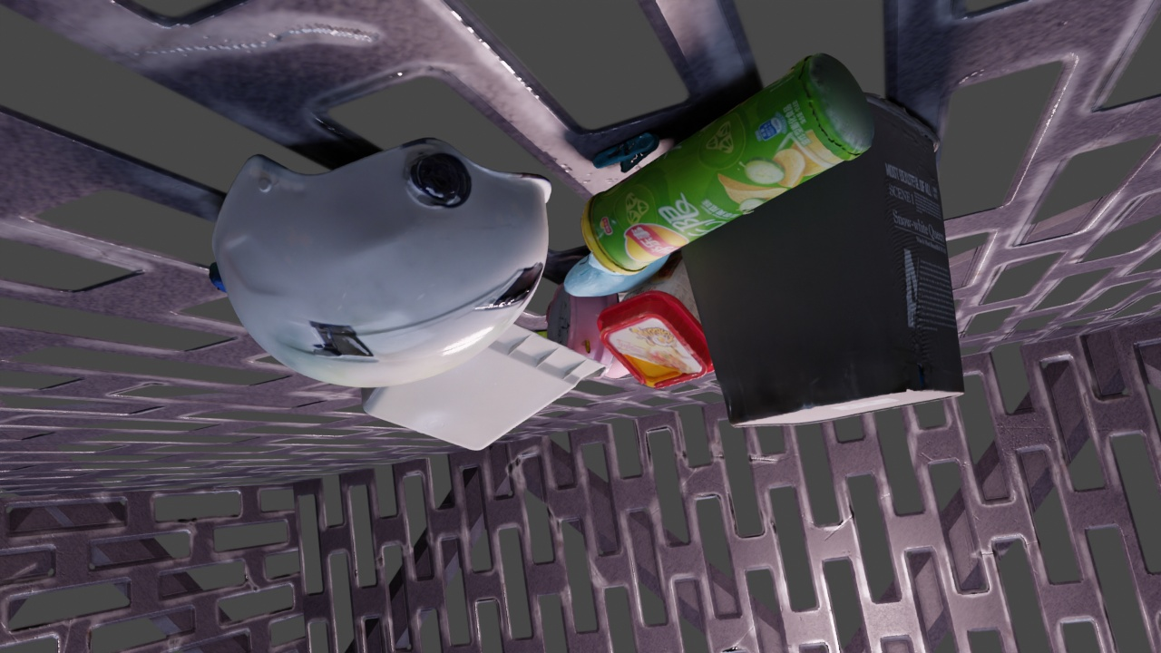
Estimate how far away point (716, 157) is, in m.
0.556
